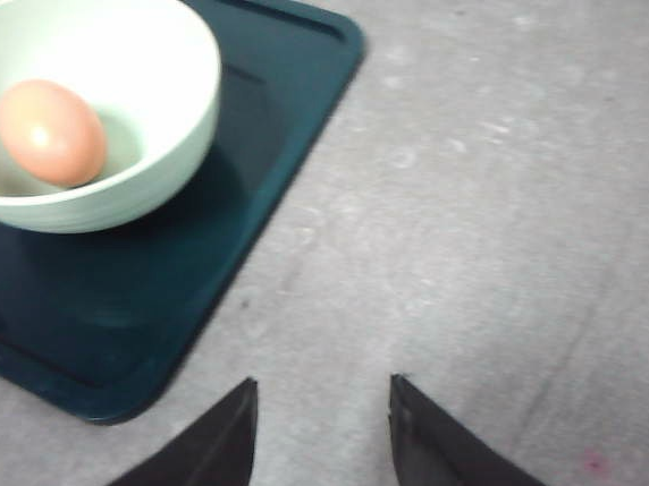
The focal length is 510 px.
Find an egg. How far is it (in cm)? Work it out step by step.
Position in the image: (51, 133)
Edges: (19, 165), (83, 101)
Size in pixels = √((83 - 19)² + (165 - 101)²) = 91 px
Physical size ≈ 4.0 cm
Depth = focal length × physical size / size in pixels = 510 × 4.0 / 91 = 22.4 cm
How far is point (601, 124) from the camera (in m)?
0.288
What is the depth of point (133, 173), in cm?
18.9
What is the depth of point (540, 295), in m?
0.238
